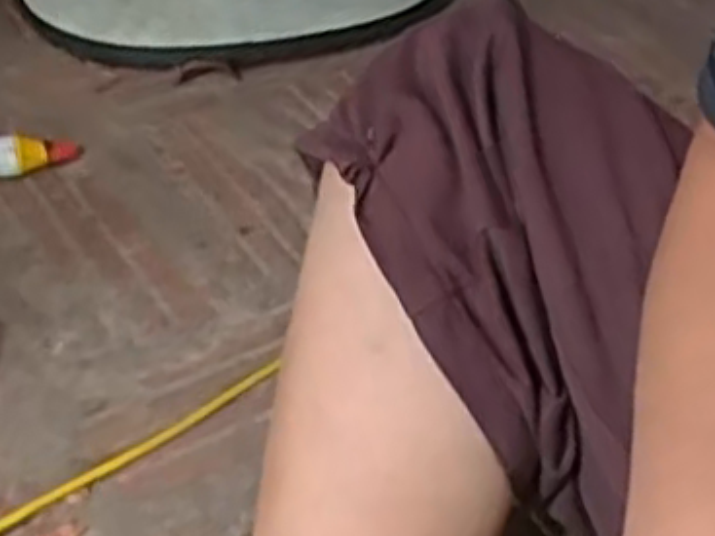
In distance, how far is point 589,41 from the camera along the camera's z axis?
90.4 cm

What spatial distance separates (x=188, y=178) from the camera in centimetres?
73.8

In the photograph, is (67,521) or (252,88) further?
(252,88)

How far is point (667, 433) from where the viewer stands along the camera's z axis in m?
0.294

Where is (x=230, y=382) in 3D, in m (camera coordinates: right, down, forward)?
(-0.065, 0.059, 0.604)

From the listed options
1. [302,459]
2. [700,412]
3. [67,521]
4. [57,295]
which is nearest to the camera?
[700,412]

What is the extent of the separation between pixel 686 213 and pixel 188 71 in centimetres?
50.9

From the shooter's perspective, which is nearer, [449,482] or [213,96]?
[449,482]

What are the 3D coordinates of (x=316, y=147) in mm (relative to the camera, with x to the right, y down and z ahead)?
(-16, -47, 456)

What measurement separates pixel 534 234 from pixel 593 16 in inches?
22.06

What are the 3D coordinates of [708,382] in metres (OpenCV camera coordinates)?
(0.091, 0.030, 0.299)

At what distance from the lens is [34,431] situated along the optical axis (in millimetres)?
576

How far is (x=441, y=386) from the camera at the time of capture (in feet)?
1.346

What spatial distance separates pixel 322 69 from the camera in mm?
825

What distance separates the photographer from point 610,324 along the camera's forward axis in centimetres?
41.0

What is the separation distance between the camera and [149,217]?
0.694 meters

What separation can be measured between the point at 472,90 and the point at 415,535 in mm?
163

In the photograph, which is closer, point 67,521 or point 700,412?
point 700,412

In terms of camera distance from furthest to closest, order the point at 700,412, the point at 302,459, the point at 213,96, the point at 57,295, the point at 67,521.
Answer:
1. the point at 213,96
2. the point at 57,295
3. the point at 67,521
4. the point at 302,459
5. the point at 700,412

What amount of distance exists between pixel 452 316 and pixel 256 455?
187 millimetres

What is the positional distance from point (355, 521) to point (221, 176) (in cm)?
39.2

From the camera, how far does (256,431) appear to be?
22.78 inches

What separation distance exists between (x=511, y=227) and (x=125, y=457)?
244 millimetres
